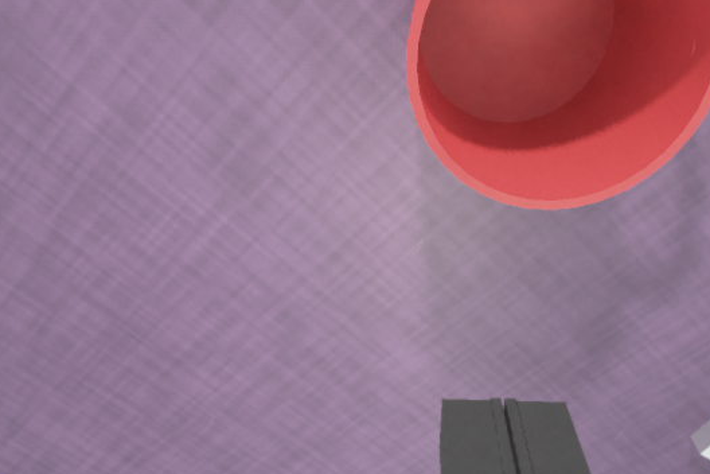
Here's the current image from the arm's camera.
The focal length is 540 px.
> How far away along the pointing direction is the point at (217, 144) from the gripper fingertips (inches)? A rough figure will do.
7 inches
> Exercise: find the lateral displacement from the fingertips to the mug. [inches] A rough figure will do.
2 inches right
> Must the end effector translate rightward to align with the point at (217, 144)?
Nope
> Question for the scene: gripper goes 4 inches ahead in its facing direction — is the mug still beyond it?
Yep
